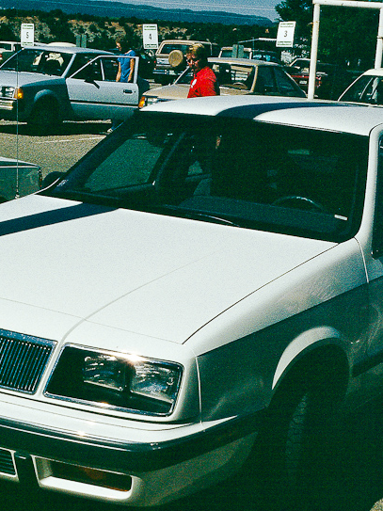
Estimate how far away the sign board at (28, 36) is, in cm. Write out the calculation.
Edge pixels: (26, 23), (26, 46)
Real span ≈ 37.8 cm
Apparent span = 46 − 23 = 23 px
Focal length ≈ 830 px
Depth = focal length × real span ÷ apparent span = 830 × 37.8 ÷ 23 = 1364.1 cm
